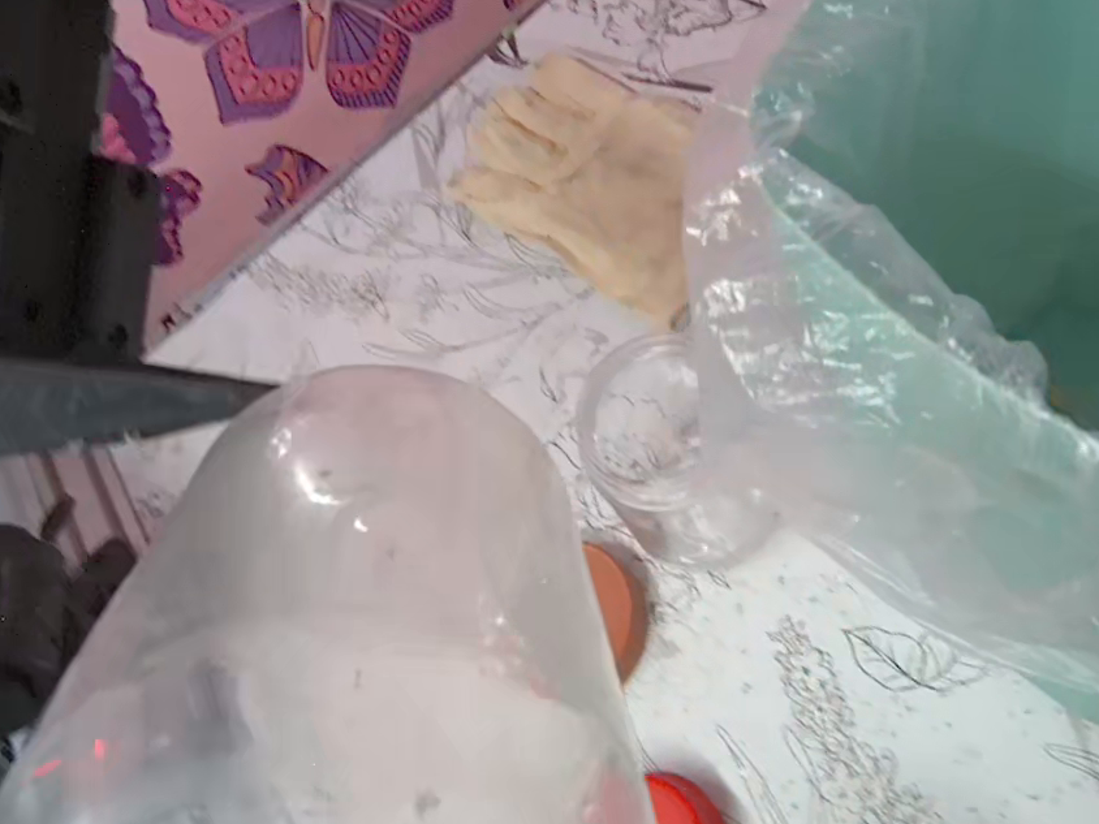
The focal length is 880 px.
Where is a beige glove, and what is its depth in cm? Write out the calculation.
Location: (580, 151)
Endpoints: (557, 251), (644, 96)
Size in pixels = √((644 - 557)² + (251 - 96)²) = 178 px
Physical size ≈ 12.3 cm
Distance = focal length · physical size / size in pixels = 880 · 12.3 / 178 = 60.8 cm
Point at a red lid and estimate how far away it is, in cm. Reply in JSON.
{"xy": [684, 807], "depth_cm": 39.3}
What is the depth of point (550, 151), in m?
0.62
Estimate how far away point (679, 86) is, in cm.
62.5
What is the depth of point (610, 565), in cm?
46.5
